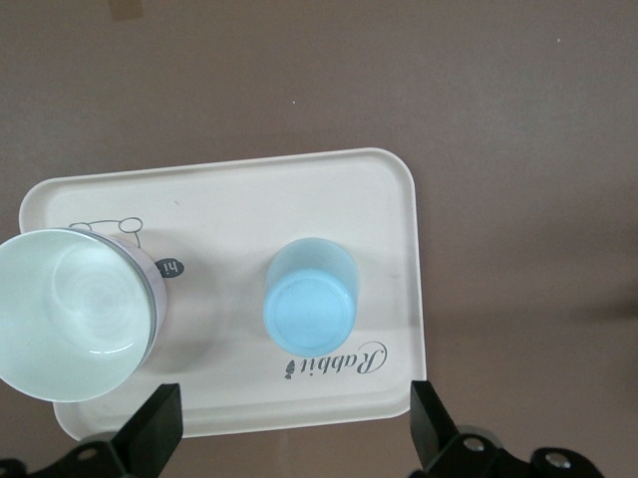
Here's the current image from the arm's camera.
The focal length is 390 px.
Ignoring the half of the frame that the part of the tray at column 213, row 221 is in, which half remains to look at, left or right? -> Right.
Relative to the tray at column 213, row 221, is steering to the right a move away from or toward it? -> Away from.
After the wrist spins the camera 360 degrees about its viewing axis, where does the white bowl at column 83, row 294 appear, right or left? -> Left.
